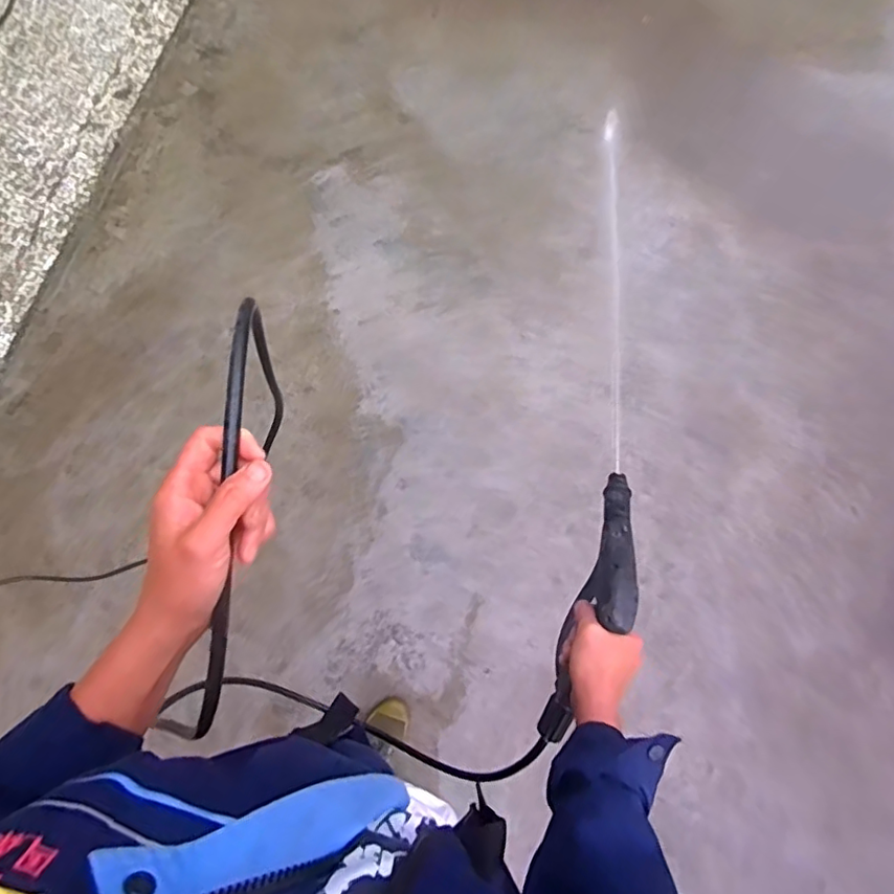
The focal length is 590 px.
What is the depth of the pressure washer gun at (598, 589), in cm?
67.4
